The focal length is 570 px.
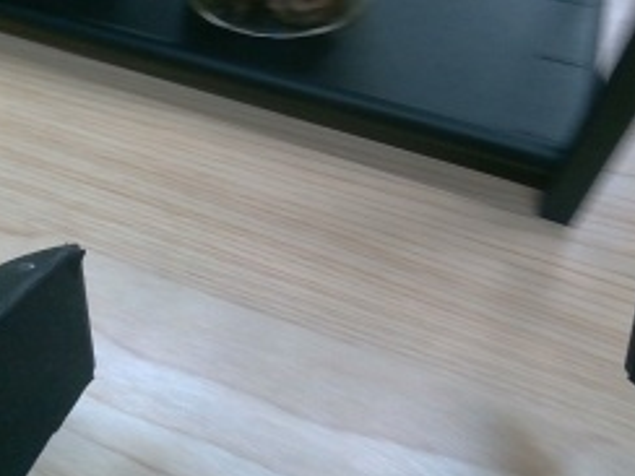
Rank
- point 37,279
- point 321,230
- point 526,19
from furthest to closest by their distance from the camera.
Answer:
point 526,19 > point 321,230 > point 37,279

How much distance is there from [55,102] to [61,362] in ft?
0.373

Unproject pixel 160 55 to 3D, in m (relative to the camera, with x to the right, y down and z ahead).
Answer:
(-0.048, -0.055, 0.169)

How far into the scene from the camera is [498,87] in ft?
0.531

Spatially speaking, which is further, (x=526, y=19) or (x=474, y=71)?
(x=526, y=19)

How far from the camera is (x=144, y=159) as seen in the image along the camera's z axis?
6.10 inches

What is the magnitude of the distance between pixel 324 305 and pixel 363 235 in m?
0.023

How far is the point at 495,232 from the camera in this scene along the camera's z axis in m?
0.146

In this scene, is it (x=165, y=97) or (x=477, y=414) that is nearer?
(x=477, y=414)

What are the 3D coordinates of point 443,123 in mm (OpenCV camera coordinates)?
(33, -30, 146)

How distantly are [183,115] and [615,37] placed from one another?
156mm

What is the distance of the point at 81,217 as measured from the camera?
142 millimetres

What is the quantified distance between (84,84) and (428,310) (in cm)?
12.5

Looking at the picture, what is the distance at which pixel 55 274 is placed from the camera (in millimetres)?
78

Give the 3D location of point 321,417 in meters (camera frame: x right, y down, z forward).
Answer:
(0.001, 0.036, 0.114)

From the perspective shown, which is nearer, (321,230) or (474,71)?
(321,230)

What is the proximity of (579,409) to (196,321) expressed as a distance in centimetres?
8.3

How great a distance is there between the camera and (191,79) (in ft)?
0.582

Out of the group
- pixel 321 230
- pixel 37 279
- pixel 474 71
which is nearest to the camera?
pixel 37 279

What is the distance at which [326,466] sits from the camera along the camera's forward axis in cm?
10.8

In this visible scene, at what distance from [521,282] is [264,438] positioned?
0.233 ft

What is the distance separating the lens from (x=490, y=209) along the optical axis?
0.151 meters

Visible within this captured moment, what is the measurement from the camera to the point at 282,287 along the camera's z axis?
0.132 meters
